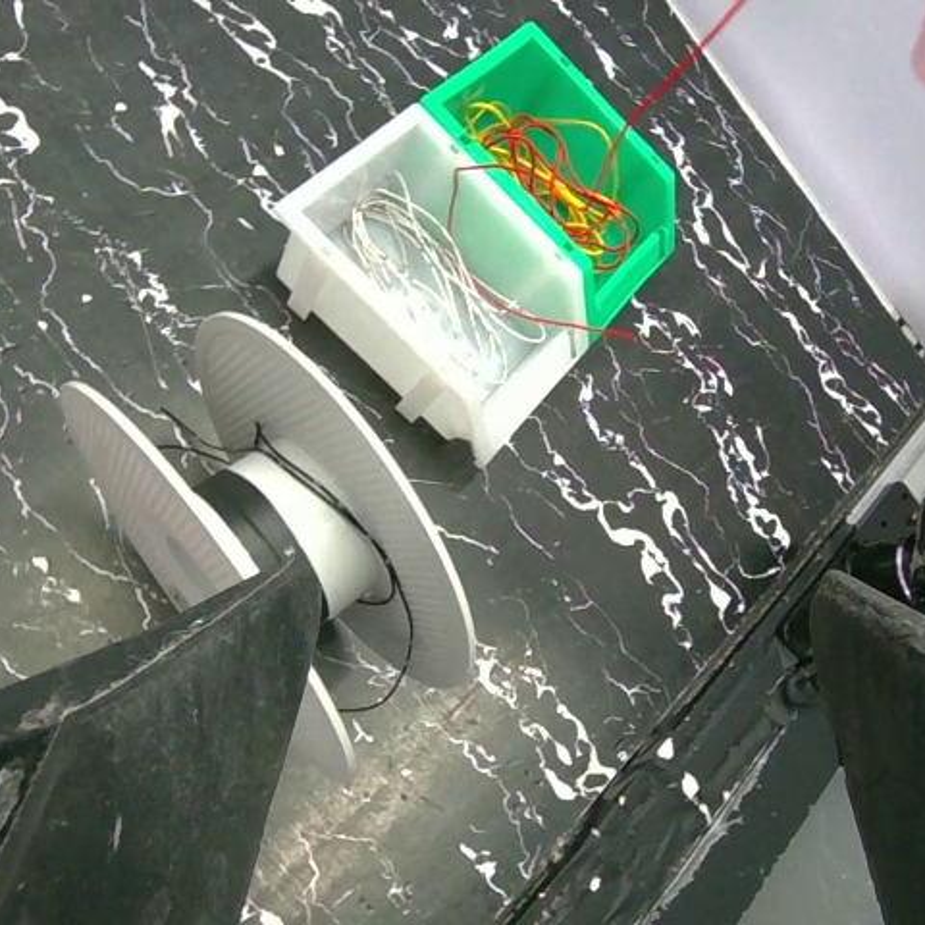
Project the fingertip-to-spool near (261,519) vector onto the approach axis: how long is it? Measure in cm. A rough figure will do.
approximately 12 centimetres
Lateral offset, tool tip to the spool near (261,519)? Measure in cm. A rough figure will do.
left by 12 centimetres
